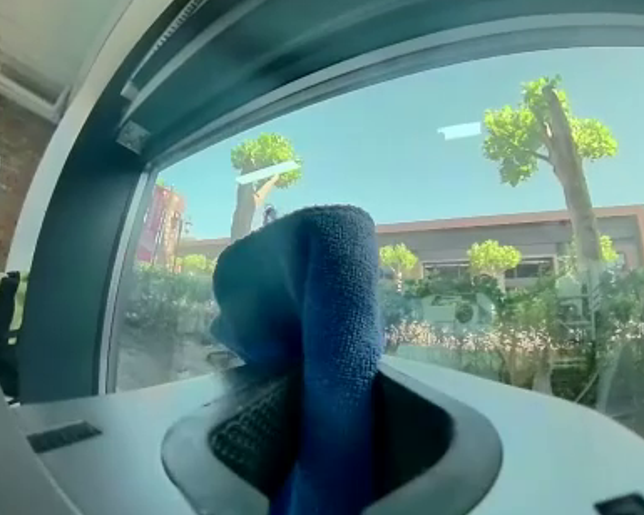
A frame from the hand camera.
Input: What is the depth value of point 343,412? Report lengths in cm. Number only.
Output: 8.3
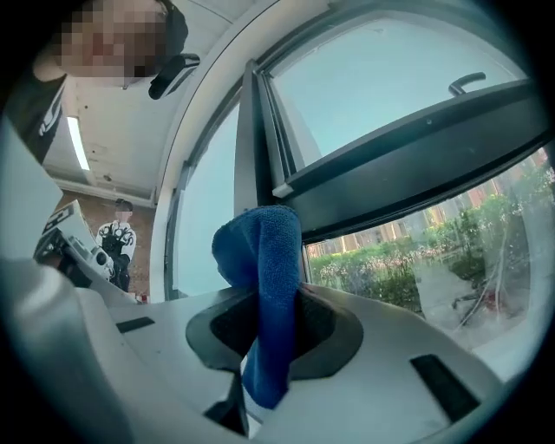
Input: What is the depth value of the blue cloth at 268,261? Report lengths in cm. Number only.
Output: 9.1
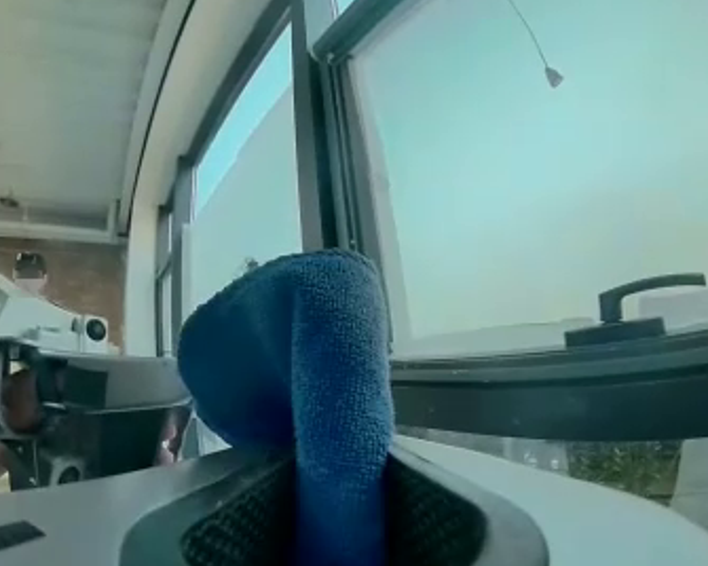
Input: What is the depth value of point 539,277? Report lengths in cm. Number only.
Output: 37.4
